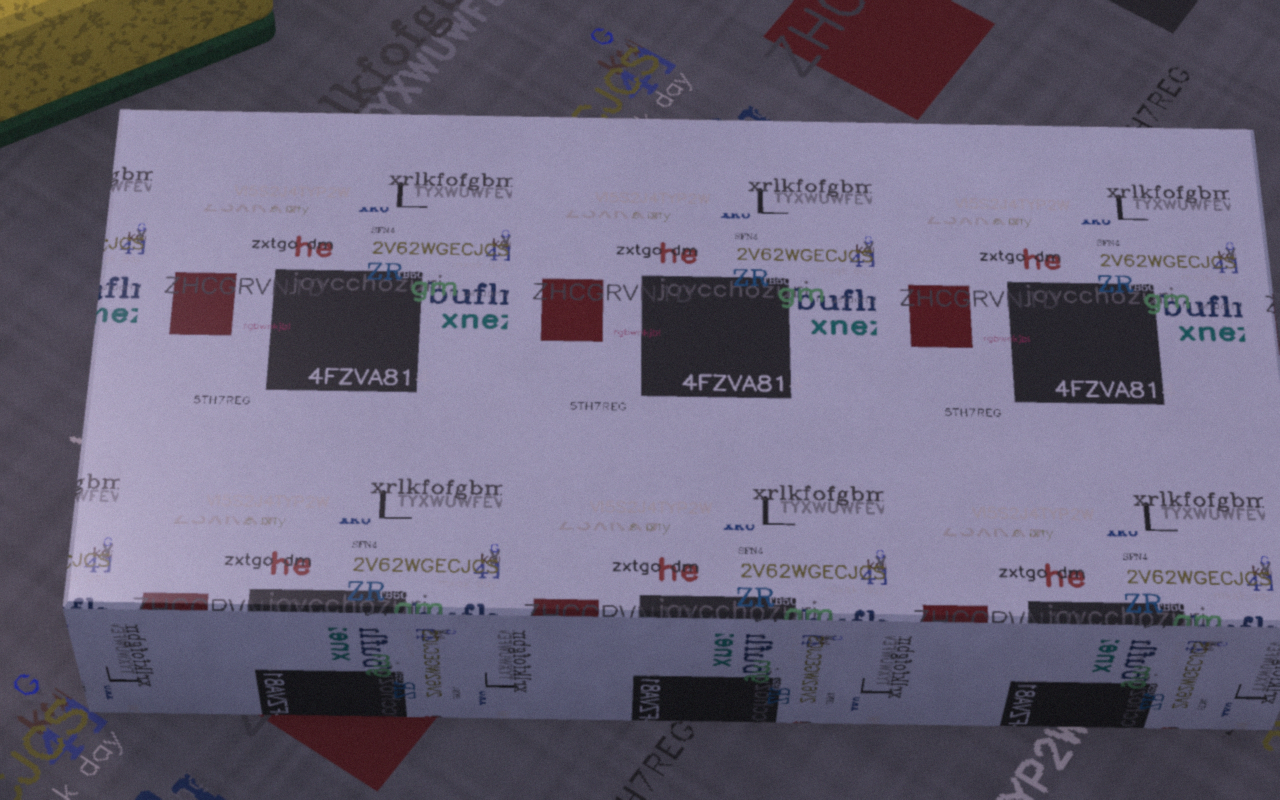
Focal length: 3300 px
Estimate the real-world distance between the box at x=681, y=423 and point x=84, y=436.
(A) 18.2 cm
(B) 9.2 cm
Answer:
(B)
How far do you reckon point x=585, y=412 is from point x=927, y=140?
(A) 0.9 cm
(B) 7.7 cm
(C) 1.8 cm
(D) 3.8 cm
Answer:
(B)
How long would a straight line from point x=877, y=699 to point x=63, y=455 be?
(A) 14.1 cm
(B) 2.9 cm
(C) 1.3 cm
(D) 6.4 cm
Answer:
(A)
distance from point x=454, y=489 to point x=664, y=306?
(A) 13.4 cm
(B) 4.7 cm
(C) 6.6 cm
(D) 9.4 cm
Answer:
(B)
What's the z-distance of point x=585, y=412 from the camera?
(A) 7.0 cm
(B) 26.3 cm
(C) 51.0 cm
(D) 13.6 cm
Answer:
(C)
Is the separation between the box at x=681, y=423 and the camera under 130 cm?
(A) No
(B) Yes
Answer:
(B)
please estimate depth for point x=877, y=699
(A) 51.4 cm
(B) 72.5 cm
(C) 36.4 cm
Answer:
(A)
